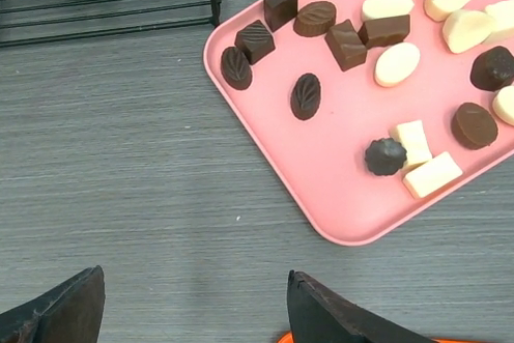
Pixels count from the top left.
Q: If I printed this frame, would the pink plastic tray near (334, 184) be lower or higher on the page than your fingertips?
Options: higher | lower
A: higher
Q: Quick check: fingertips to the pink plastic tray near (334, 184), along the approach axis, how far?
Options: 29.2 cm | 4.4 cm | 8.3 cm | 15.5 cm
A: 15.5 cm
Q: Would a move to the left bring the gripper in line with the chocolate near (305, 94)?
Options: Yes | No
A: No
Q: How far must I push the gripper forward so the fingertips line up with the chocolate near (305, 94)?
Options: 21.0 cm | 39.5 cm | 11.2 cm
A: 21.0 cm
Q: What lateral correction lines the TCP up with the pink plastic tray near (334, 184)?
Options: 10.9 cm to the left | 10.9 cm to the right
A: 10.9 cm to the right
